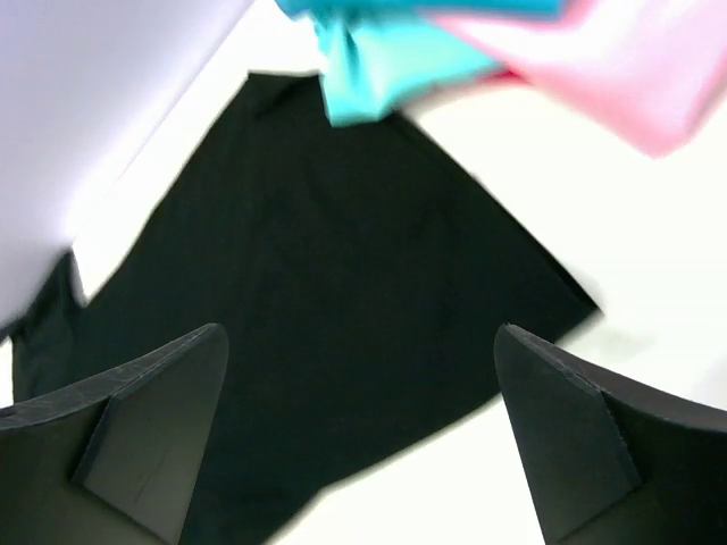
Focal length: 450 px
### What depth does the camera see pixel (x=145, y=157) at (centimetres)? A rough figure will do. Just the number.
53

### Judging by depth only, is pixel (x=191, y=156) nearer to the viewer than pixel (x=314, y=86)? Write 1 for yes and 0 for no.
0

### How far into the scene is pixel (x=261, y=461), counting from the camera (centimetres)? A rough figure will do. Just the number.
38

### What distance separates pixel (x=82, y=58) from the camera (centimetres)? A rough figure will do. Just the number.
43

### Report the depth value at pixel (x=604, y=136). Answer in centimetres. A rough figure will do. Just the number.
28

